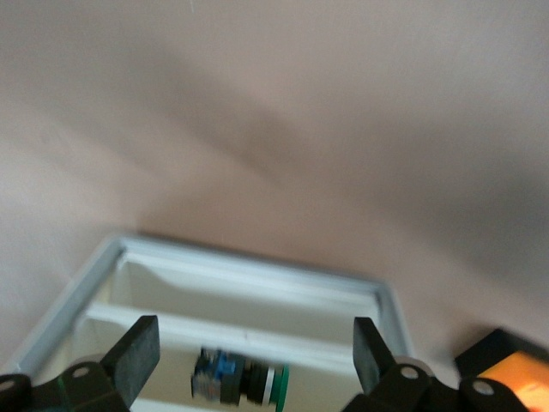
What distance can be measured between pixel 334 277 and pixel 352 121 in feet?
0.515

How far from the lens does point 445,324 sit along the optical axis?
0.364 metres

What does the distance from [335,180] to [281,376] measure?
0.552ft

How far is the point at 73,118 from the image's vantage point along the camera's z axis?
278 mm

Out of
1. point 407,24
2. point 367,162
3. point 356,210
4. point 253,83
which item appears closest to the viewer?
point 407,24

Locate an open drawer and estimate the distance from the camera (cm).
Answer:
[112, 258], 30.7 cm

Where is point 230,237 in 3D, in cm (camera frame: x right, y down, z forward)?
(-4.6, 2.7, 32.9)

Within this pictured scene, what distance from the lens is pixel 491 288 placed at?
33.0 cm

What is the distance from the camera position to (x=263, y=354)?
0.275m

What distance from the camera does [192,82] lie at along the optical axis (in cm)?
25.2

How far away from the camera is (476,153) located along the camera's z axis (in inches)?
10.13

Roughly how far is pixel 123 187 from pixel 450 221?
11.79 inches

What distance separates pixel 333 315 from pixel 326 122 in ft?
0.638

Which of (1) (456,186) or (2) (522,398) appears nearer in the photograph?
(1) (456,186)

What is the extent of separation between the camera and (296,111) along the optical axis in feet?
0.837

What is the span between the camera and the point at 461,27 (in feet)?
0.701

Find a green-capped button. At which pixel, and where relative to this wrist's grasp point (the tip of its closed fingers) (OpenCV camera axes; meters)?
(241, 381), offset (-0.019, 0.078, 0.106)

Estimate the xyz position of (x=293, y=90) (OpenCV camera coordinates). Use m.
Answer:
(0.012, -0.089, 0.247)

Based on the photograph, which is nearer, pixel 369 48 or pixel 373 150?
pixel 369 48
